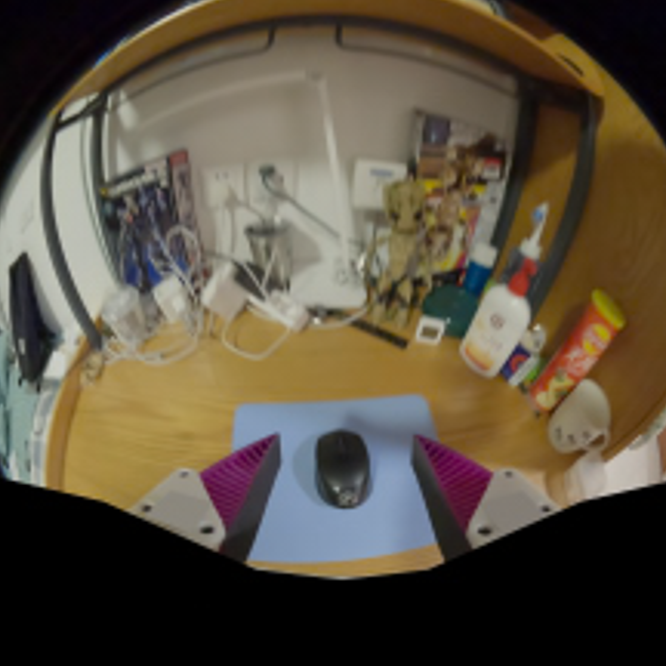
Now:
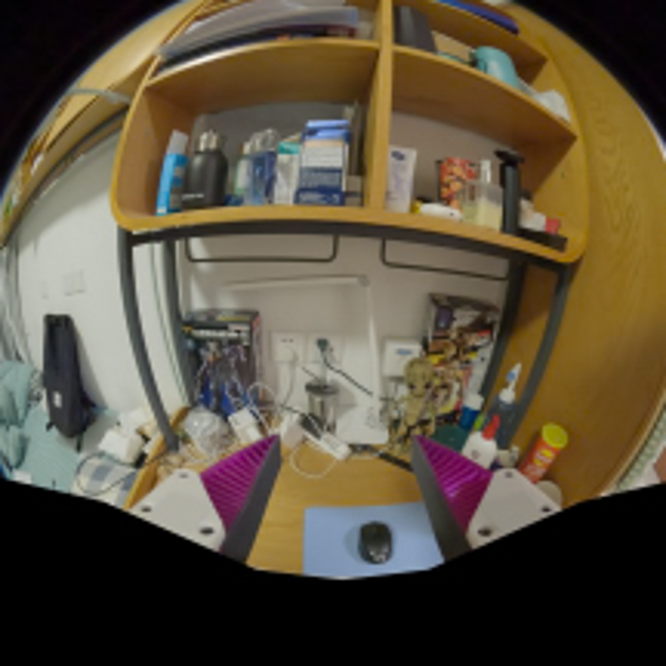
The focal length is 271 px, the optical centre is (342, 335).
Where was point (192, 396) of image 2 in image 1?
[120, 277]
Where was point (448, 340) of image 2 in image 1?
[445, 161]
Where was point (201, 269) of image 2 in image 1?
[125, 122]
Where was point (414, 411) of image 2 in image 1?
[401, 257]
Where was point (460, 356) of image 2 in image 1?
[463, 187]
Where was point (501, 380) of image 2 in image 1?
[515, 237]
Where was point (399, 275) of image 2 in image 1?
[370, 84]
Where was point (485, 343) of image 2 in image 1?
[495, 178]
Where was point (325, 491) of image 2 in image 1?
[269, 378]
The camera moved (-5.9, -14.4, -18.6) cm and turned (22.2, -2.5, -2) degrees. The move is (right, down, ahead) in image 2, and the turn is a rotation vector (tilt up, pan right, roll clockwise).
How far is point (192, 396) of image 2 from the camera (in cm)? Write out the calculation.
Match in image 1: (120, 277)
Lens distortion: too large to triangulate
Depth ~ 66.6 cm
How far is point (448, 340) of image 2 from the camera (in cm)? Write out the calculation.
Match in image 1: (445, 161)
Lens distortion: too large to triangulate
Depth ~ 62.5 cm
